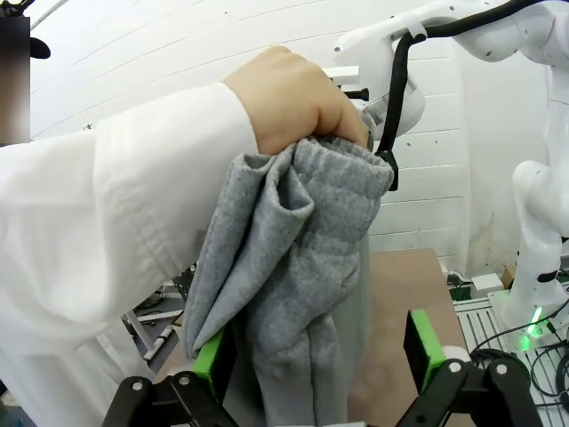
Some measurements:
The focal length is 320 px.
> In this picture, how far from the camera is the point at 388,16? Use cm.
137
> Is the point at 435,82 at less than 240 cm from the camera? Yes or no?
Yes.
> What's the distance to the point at 140,25 from the camera position? Use cm.
159
